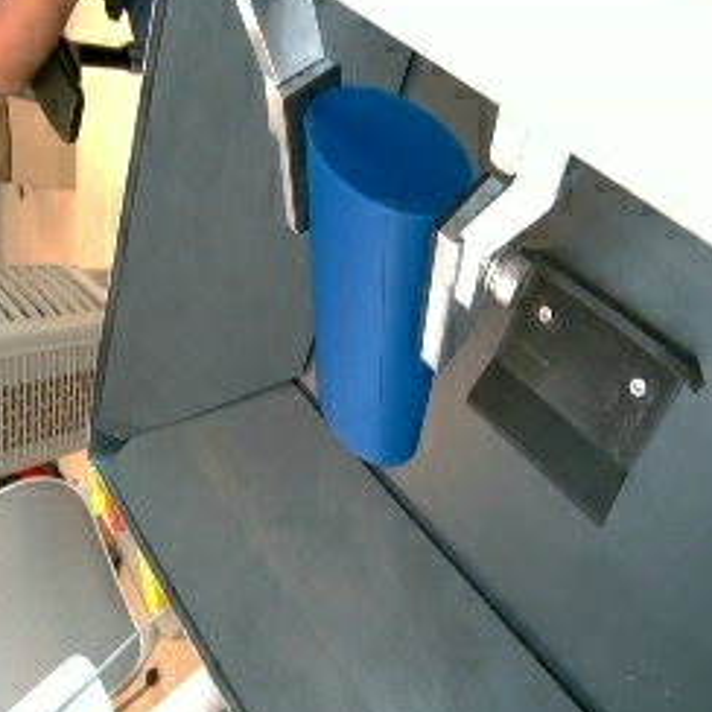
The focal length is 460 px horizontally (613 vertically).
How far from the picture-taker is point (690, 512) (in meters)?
0.33

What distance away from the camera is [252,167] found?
424mm

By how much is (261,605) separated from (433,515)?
0.18 meters

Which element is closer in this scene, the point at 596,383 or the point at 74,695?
the point at 596,383

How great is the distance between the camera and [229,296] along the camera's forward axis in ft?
1.55

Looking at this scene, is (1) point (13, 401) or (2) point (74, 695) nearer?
(2) point (74, 695)

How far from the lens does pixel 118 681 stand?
1.06 metres

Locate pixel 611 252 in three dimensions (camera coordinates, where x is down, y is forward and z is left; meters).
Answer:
(-0.058, 0.337, -0.190)

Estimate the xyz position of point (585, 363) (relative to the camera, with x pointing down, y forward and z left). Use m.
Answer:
(0.004, 0.348, -0.175)

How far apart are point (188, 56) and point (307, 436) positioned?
294 mm

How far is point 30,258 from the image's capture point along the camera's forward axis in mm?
2589

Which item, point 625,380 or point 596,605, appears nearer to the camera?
point 625,380

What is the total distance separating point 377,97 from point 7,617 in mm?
1307

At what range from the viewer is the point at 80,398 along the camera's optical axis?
140.0cm

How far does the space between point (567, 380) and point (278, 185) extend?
28.6 cm

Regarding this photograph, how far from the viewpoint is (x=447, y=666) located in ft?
1.30

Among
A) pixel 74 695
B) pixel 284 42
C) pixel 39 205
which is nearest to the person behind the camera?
pixel 284 42

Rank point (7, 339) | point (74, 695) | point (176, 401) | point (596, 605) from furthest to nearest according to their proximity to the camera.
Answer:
point (7, 339), point (176, 401), point (74, 695), point (596, 605)

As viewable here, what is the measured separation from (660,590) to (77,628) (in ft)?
4.09

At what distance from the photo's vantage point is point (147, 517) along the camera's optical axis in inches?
18.97

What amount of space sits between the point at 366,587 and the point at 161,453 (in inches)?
10.09

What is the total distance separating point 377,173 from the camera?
0.12 m

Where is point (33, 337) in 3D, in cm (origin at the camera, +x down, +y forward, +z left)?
(-3.9, 123.3, 88.5)
